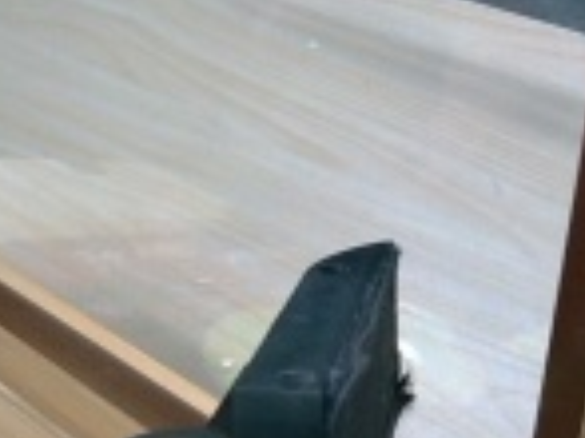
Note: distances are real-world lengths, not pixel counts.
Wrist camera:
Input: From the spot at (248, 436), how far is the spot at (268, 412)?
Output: 0.1 in
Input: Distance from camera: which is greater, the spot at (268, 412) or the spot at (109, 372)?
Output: The spot at (109, 372)
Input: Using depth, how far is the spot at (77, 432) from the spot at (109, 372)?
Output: 0.5 in
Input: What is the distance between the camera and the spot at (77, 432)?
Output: 7.3 in
